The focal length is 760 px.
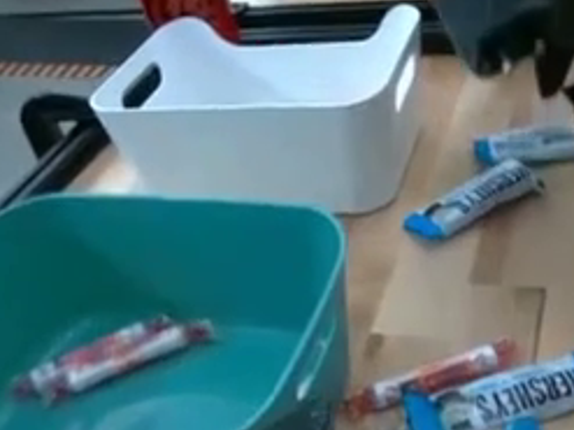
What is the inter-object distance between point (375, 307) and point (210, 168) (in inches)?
5.84

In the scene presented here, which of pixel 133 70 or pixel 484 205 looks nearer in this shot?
pixel 484 205

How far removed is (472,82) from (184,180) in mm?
236

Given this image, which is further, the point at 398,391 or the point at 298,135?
the point at 298,135

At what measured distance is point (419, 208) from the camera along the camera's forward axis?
0.47 meters

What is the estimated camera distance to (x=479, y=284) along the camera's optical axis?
1.309 feet

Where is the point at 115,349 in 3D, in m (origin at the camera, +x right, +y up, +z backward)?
(-0.089, -0.071, -0.405)

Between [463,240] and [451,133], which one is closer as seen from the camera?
[463,240]

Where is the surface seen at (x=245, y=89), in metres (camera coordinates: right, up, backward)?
(-0.029, 0.093, -0.593)

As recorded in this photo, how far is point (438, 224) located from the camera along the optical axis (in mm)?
437

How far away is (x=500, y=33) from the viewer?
36.6cm

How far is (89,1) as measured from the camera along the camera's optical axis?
364.5 centimetres

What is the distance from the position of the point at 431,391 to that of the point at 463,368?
0.02 meters

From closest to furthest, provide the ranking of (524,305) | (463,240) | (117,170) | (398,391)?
(398,391)
(524,305)
(463,240)
(117,170)

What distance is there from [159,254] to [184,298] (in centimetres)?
2.8

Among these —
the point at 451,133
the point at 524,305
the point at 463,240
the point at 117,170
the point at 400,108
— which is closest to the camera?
the point at 524,305

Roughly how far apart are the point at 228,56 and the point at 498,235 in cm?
26.1

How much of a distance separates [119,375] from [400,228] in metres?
0.18

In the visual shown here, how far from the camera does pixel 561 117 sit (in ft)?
1.69

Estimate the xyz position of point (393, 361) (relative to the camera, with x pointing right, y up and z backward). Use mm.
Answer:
(54, -73, -370)

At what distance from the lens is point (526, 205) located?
444 mm

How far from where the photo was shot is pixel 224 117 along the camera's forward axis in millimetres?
455

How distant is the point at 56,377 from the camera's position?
399 mm
